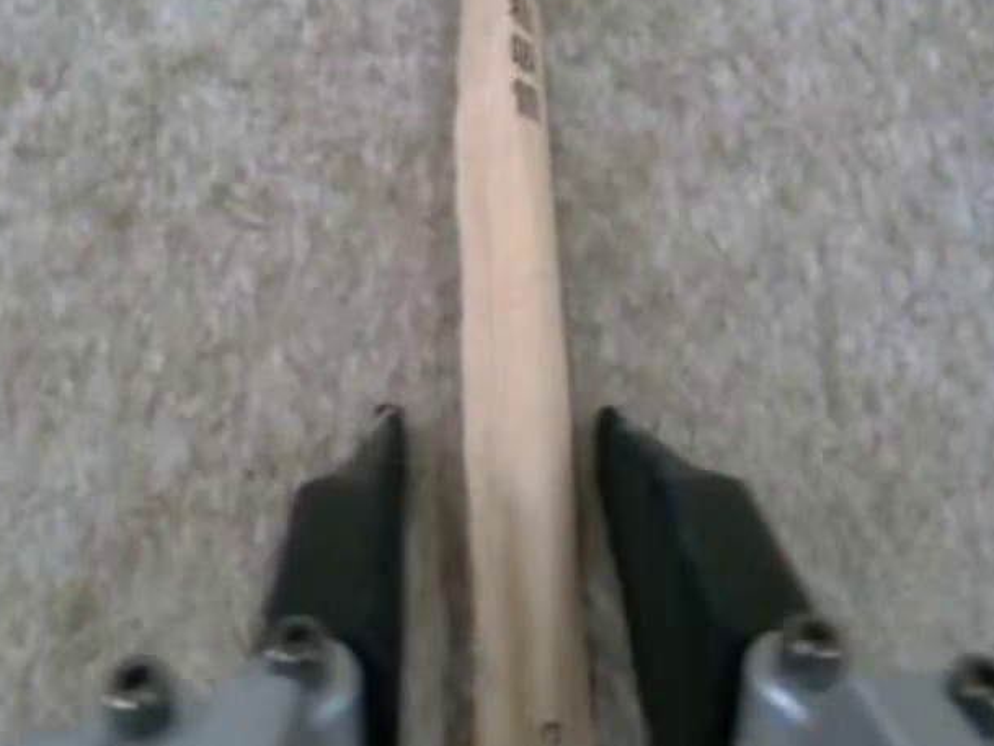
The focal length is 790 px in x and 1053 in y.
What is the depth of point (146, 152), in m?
0.148
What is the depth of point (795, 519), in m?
0.124
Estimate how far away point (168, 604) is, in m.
0.127
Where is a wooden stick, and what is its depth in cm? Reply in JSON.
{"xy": [511, 436], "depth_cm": 11.5}
